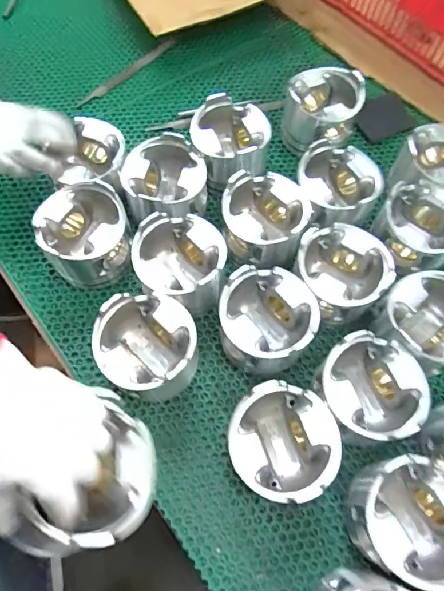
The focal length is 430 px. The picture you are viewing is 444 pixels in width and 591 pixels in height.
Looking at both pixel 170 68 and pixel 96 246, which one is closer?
pixel 96 246

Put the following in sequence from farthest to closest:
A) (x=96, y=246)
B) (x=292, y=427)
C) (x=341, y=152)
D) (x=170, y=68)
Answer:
(x=170, y=68) > (x=341, y=152) > (x=96, y=246) > (x=292, y=427)

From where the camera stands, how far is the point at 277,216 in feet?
1.964

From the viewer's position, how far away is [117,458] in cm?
37.4

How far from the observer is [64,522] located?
312mm

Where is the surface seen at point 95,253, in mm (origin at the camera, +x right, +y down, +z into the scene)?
(-155, -52, 535)

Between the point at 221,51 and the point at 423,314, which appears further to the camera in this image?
the point at 221,51

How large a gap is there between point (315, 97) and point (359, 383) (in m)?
0.457

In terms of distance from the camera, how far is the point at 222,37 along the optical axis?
2.528 ft

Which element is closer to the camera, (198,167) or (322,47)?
(198,167)

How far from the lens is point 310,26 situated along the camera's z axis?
82.1 centimetres

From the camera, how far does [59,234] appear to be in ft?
1.886

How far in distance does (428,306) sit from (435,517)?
0.804 feet

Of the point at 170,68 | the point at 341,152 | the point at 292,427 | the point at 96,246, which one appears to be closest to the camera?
the point at 292,427

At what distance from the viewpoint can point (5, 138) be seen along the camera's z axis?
0.526 metres

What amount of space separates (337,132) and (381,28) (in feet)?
0.975

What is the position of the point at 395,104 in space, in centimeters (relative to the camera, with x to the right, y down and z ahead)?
(29.4, -32.4, 71.9)

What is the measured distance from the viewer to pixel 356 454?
1.691ft

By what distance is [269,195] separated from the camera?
592mm

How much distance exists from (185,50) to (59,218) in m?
0.420

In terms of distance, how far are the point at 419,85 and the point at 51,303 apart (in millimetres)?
712

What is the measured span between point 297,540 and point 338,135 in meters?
0.553

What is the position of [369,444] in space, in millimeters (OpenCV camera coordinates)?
(175, 176, 514)
